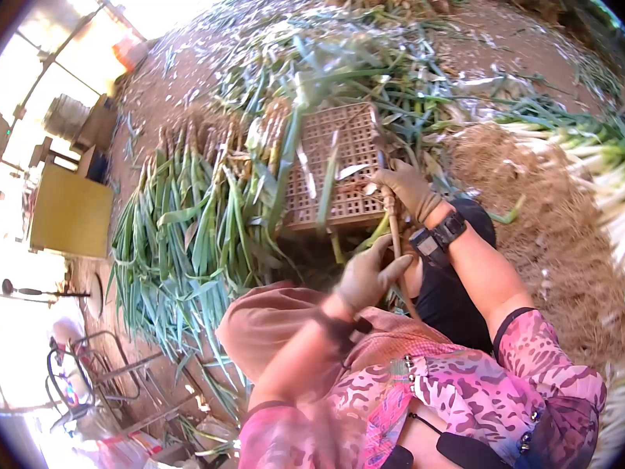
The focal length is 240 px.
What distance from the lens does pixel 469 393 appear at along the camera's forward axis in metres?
0.163

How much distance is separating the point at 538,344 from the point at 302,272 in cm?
77.9

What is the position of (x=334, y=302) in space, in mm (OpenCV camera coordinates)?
(34, 105, 358)

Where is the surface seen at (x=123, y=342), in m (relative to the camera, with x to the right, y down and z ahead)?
(-1.430, 0.798, 1.249)

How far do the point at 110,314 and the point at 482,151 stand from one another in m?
2.596

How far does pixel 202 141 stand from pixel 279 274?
635 millimetres

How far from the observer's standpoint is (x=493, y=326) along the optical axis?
281mm

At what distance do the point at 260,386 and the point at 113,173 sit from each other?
8.080 feet

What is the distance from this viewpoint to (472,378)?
0.590ft

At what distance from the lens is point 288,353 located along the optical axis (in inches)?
12.83

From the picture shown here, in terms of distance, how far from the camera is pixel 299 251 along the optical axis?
2.763 feet

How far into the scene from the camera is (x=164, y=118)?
1550mm

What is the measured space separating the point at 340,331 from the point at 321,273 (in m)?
0.602

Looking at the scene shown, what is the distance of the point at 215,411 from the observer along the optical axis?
3.182 ft

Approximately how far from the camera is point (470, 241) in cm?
30.4

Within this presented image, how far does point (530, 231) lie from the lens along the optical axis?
535 mm

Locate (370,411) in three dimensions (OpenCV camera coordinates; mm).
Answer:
(62, 193, 204)
